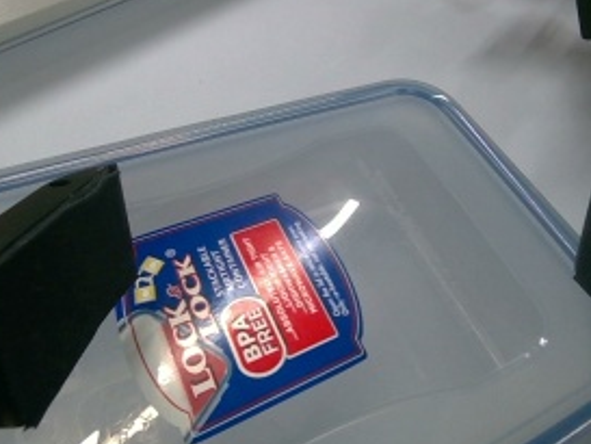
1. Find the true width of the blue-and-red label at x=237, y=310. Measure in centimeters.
8.9cm.
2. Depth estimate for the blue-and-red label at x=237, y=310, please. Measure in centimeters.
18.4cm.
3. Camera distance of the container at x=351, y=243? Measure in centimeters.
21.1cm.
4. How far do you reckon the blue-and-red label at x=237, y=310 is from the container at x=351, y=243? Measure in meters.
0.059m.
